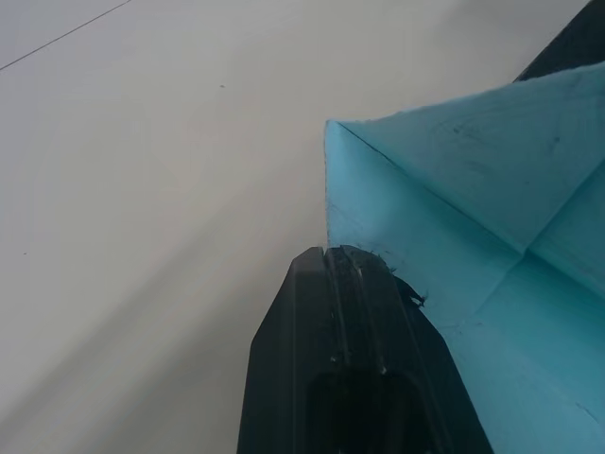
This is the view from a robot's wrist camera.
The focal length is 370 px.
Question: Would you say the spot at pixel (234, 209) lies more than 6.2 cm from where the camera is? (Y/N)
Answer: Y

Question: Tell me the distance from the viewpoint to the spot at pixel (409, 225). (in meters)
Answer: approx. 0.104 m

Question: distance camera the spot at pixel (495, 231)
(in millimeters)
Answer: approx. 96 mm

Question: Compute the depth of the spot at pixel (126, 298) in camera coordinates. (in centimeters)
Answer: approx. 11.9 cm

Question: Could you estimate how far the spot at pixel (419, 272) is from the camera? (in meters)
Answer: approx. 0.104 m

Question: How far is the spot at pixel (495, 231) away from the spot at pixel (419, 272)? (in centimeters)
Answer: approx. 2.3 cm

